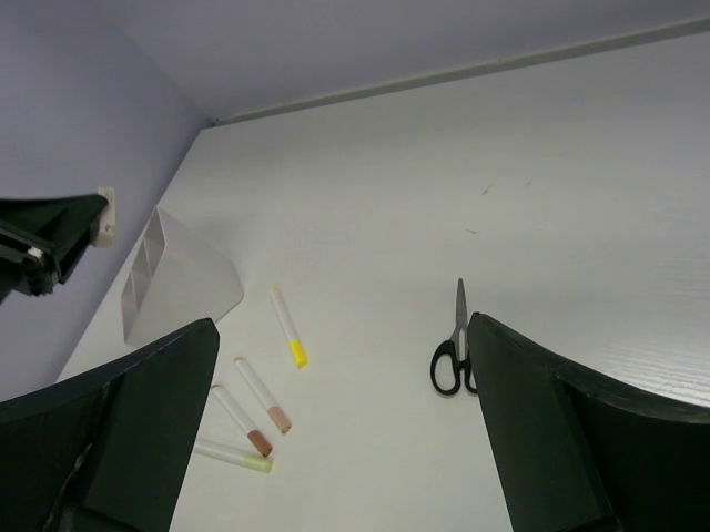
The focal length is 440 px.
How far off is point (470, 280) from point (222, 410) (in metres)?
0.32

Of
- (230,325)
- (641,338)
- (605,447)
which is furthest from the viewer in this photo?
(230,325)

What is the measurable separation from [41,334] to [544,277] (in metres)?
0.77

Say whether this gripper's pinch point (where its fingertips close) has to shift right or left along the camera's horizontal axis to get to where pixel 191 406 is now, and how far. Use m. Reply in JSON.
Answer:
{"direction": "left", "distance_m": 0.042}

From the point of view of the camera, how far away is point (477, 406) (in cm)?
36.8

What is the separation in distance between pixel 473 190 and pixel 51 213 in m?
0.41

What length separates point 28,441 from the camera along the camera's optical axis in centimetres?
6.4

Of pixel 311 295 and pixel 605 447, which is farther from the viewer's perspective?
pixel 311 295

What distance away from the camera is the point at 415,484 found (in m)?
0.36

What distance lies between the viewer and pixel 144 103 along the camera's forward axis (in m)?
0.83

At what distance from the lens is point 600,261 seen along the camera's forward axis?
1.235ft

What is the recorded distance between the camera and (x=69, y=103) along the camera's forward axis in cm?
72.8

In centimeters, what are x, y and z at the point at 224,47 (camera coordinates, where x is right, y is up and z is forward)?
(-22.9, 38.5, 75.4)

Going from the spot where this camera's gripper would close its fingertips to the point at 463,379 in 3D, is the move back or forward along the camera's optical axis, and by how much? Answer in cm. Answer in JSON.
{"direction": "forward", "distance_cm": 23.6}

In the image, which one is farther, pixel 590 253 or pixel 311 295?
pixel 311 295

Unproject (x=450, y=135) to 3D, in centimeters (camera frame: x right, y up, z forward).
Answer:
(11.6, 16.6, 54.2)

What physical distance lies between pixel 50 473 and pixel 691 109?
0.53 meters

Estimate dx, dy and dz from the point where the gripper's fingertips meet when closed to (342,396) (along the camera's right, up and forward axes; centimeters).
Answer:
(-1.0, -10.7, 28.8)

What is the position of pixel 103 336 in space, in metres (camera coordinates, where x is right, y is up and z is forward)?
(-0.414, -0.110, 0.711)

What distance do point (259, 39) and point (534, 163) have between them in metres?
0.51

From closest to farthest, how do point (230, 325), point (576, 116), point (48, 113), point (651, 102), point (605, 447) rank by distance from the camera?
point (605, 447) < point (651, 102) < point (576, 116) < point (230, 325) < point (48, 113)

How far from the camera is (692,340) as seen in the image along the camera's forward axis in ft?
1.03

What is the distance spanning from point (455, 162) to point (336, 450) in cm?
34.3

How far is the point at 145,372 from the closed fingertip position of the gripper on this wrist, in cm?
6.6

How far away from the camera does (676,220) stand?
0.36m

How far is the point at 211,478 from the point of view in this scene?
0.47 m

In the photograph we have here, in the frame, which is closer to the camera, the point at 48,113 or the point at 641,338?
the point at 641,338
